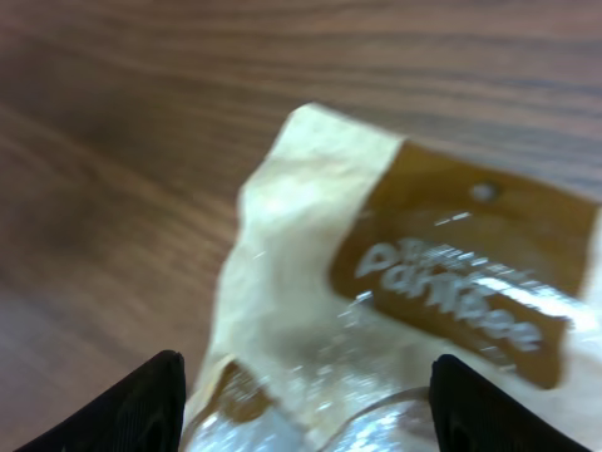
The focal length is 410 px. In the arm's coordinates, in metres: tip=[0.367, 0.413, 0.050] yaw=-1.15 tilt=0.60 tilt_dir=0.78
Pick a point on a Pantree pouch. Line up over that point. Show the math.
Pantree pouch: at (415, 256)
Going straight down, the gripper lands at: (345, 339)
Error right in the image: about 0.025 m
Error up in the image: about 0.029 m
Image right, in the arm's axes = (cos(yaw), sin(yaw)) = (cos(-1.15), sin(-1.15)) = (0.408, -0.913)
Image up, in the arm's axes = (-sin(yaw), cos(yaw)) = (0.913, 0.408)
Move = error right * image right + error up * image up = 0.025 * (0.408, -0.913) + 0.029 * (0.913, 0.408) = (0.037, -0.011) m
New position = tip + move = (0.367, 0.413) + (0.037, -0.011) = (0.404, 0.402) m
Distance to move = sqrt(0.037^2 + (-0.011)^2) = 0.039 m
Already lined up (within 0.02 m)? 0.039 >= 0.02, so no
